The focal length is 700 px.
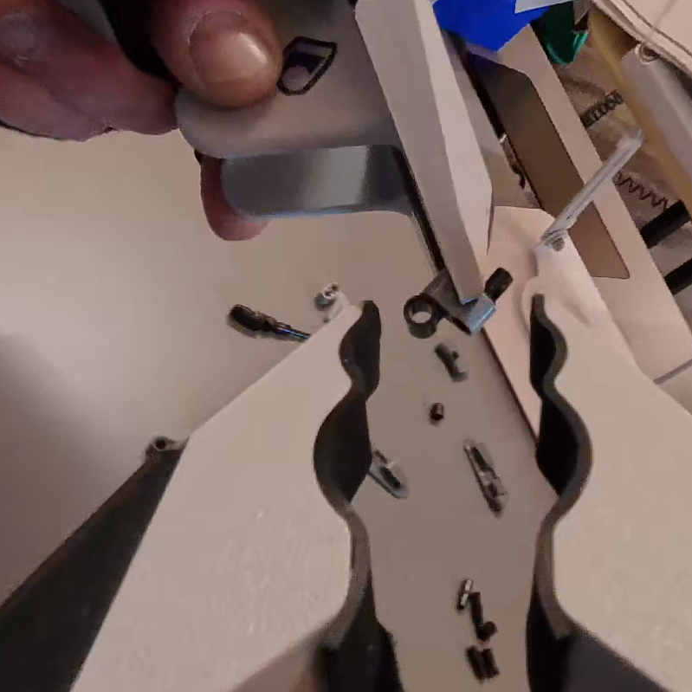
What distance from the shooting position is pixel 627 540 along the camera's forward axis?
0.074 m

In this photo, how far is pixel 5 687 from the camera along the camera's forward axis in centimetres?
6.9

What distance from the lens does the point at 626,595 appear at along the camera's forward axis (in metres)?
0.068

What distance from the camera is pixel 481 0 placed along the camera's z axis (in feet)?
2.091

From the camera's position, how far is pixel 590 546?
74mm

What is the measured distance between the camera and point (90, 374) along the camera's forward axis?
316 millimetres

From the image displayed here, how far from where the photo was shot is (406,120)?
0.472 feet

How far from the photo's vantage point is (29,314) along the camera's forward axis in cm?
31.6

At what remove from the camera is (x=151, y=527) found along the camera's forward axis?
8.4 cm

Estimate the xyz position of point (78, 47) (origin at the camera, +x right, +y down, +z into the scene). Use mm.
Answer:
(-60, -70, 180)
